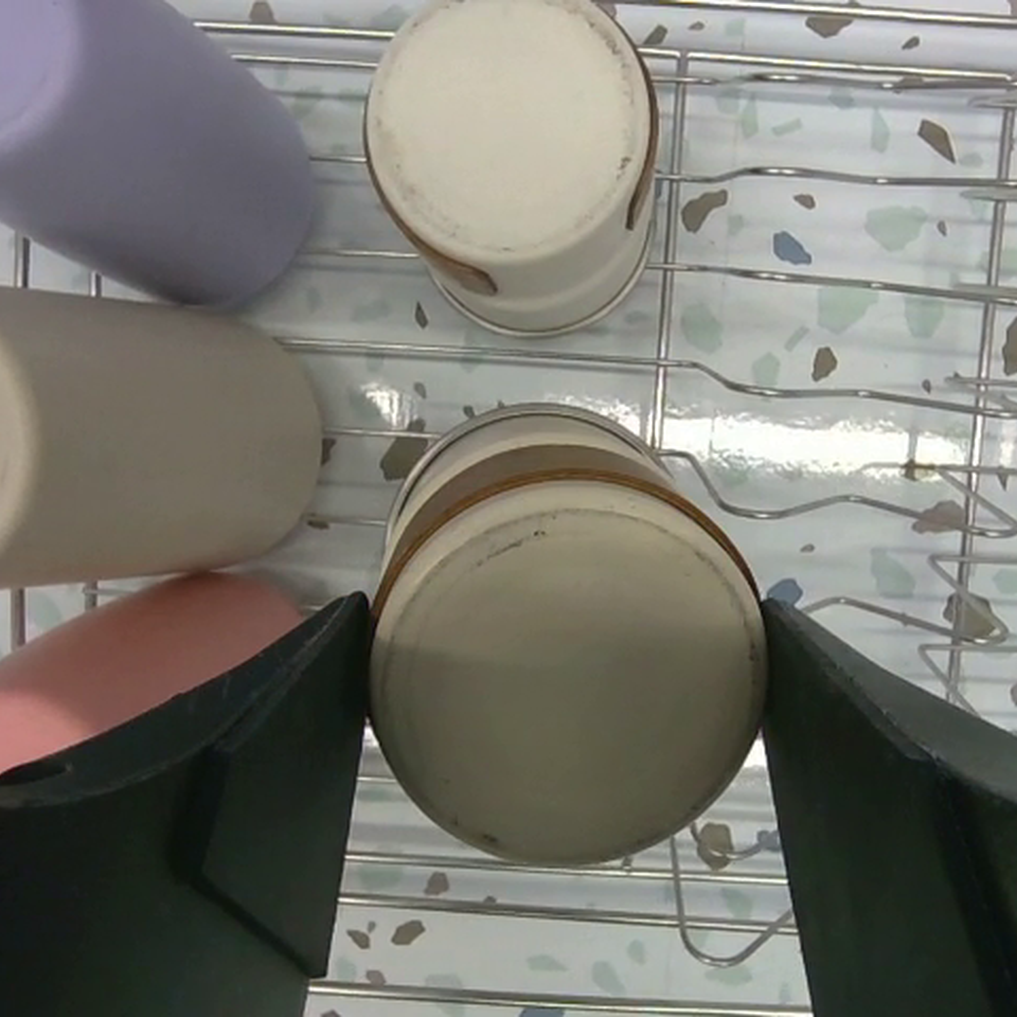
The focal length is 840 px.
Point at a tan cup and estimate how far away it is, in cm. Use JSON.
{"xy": [73, 435], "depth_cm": 15.8}
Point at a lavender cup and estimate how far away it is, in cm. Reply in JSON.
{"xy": [115, 128], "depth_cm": 17.8}
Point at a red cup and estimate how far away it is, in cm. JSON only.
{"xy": [94, 679], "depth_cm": 18.9}
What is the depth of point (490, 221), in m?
0.19
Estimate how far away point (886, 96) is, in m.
0.29
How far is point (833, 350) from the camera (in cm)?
30.3
